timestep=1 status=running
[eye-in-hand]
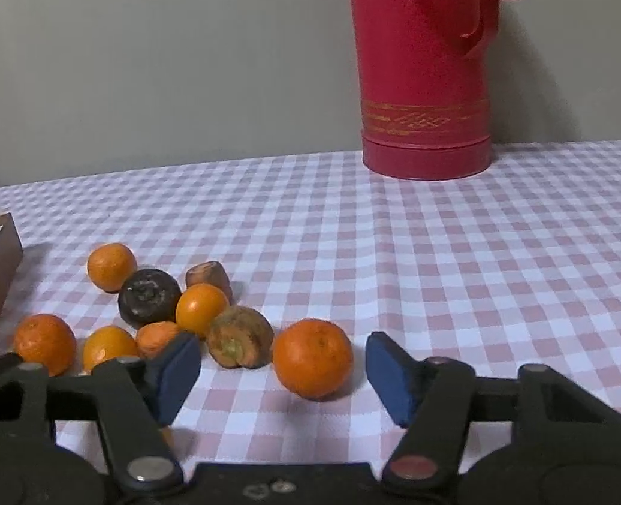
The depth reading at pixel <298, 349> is twenty centimetres.
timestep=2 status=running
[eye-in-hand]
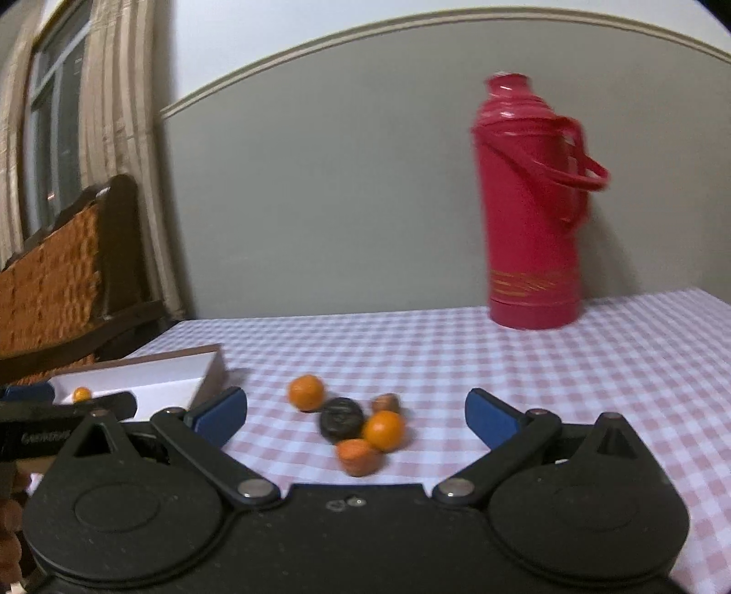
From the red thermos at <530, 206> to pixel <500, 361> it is twenty centimetres.
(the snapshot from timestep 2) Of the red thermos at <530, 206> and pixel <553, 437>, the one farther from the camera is the red thermos at <530, 206>.
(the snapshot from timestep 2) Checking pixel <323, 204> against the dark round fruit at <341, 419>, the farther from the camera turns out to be pixel <323, 204>.
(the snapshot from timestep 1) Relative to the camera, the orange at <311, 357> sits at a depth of twenty centimetres.
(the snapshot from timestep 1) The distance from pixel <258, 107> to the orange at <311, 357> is forty-five centimetres.
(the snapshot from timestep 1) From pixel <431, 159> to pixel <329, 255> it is eighteen centimetres.
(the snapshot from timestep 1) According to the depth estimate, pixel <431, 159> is forty-four centimetres from the camera.
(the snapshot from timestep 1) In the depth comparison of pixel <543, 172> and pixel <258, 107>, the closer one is pixel <543, 172>.
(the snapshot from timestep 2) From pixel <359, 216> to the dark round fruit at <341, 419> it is forty-two centimetres.
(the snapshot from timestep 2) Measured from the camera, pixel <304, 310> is seventy centimetres away.
